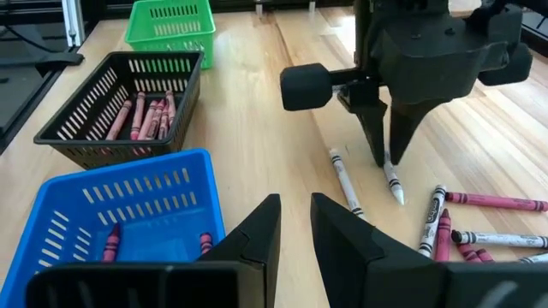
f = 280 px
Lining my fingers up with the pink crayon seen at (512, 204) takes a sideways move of 7.6 inches to the right.
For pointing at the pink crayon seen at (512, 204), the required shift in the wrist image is down.
